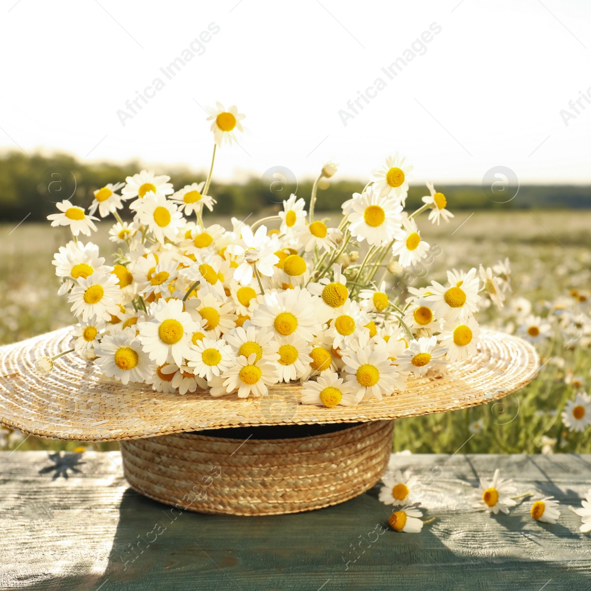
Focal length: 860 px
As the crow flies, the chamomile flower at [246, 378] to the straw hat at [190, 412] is 4.2 centimetres.
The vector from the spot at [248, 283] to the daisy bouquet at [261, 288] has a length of 1.7 centimetres.
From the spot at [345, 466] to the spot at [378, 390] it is 8.5 centimetres.
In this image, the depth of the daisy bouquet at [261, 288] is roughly 59.0 centimetres.
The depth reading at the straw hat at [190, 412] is 54.9 centimetres.
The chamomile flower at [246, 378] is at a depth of 56.5 centimetres.
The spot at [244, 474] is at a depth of 61.0 centimetres.
